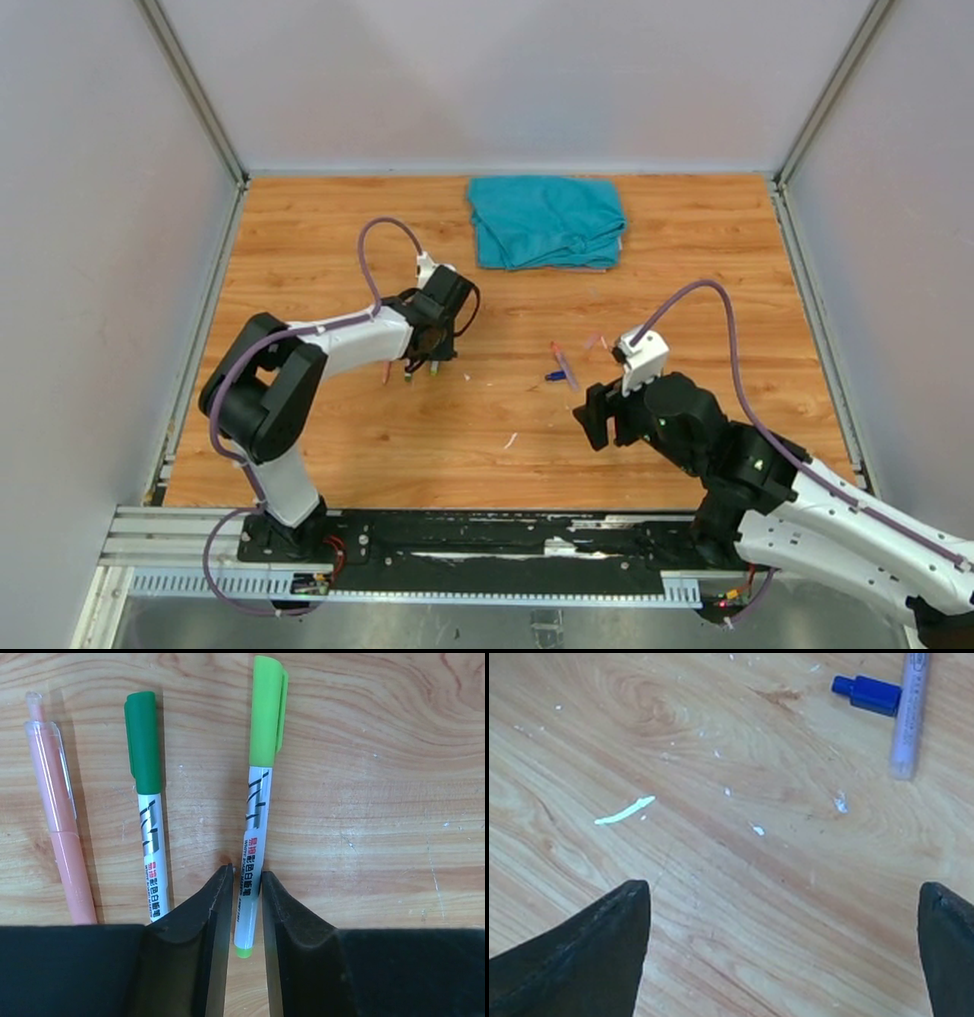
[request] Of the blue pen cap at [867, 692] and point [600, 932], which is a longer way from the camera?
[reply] blue pen cap at [867, 692]
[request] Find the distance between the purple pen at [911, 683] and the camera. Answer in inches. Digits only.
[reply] 11.4
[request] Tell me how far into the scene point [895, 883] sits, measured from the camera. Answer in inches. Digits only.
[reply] 11.2
